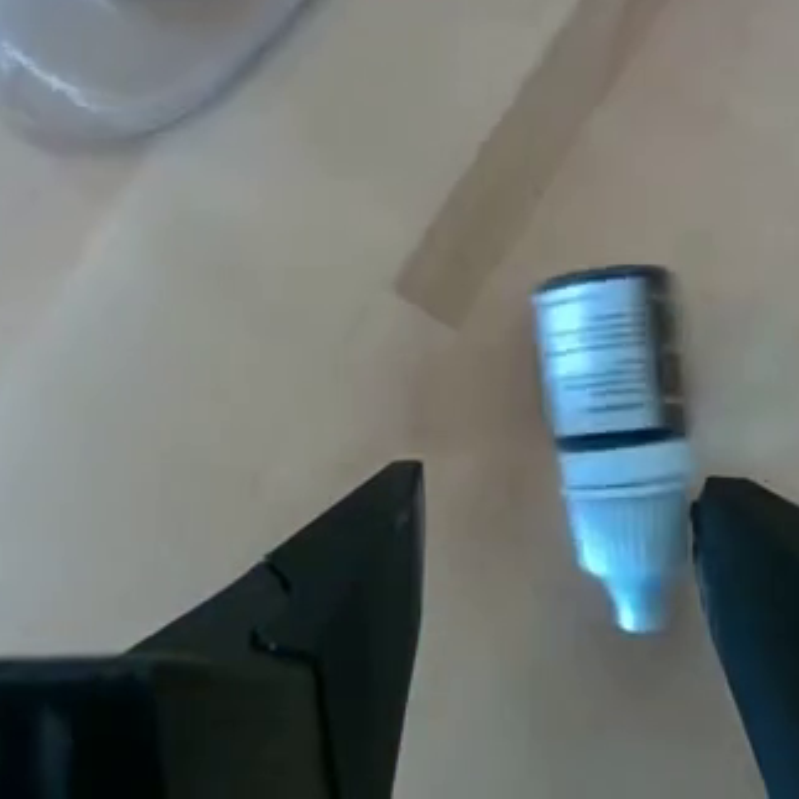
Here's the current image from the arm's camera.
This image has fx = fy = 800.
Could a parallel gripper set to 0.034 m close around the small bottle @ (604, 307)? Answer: yes
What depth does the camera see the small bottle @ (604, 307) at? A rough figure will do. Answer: 11 cm
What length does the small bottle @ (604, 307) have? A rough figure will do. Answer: 5 cm
